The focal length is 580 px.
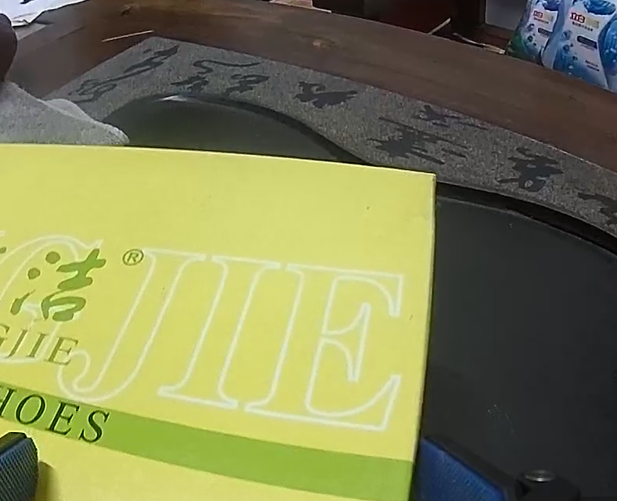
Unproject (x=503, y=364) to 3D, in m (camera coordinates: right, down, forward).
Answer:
(0.103, 0.057, 0.288)

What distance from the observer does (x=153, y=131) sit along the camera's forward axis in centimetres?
45.5

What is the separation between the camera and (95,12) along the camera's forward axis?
0.736 meters

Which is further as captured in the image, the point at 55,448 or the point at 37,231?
the point at 37,231

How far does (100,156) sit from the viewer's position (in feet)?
0.777

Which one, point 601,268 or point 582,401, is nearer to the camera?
point 582,401

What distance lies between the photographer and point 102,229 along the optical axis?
206mm

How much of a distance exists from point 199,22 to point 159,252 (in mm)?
532

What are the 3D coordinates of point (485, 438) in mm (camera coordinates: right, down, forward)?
(86, 86, 256)

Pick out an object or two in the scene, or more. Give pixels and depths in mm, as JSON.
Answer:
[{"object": "dark tea tray", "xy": [616, 351], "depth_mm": 290}]

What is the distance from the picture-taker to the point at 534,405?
0.268 meters

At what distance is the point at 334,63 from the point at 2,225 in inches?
15.48

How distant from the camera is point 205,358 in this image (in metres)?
0.165

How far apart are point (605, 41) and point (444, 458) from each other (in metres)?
1.046

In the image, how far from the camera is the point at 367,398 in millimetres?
153

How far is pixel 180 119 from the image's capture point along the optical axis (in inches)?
18.44

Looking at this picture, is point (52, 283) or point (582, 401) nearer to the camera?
point (52, 283)

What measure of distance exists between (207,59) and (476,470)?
20.60 inches
